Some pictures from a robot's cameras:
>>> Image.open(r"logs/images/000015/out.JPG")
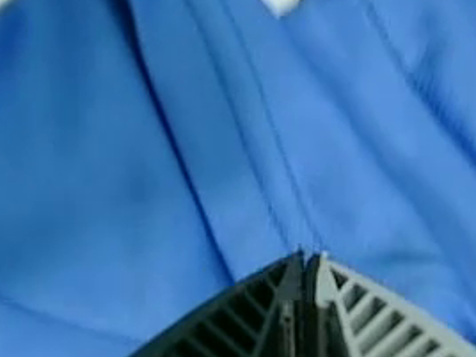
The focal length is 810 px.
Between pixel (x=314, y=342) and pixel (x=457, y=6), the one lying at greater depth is pixel (x=457, y=6).
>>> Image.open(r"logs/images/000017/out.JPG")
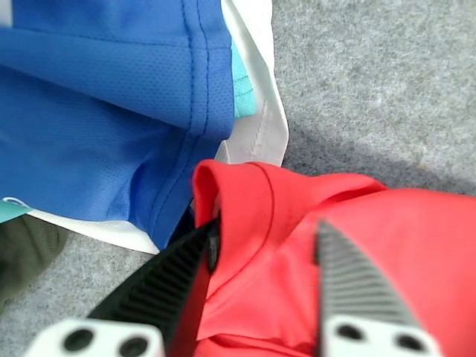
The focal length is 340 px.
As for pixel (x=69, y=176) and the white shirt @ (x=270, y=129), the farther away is the white shirt @ (x=270, y=129).
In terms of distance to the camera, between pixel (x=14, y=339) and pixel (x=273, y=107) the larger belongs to pixel (x=14, y=339).
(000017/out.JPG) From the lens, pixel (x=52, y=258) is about 18.7 centimeters away.
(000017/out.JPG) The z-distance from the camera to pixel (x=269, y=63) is 15.6 centimeters.
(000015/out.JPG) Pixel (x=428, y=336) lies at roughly 10.2 centimeters from the camera.
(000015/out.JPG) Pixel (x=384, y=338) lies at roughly 10.4 centimeters from the camera.
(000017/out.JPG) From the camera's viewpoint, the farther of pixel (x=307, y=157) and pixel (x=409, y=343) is pixel (x=307, y=157).
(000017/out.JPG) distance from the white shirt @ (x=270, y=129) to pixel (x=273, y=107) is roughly 1.1 centimeters
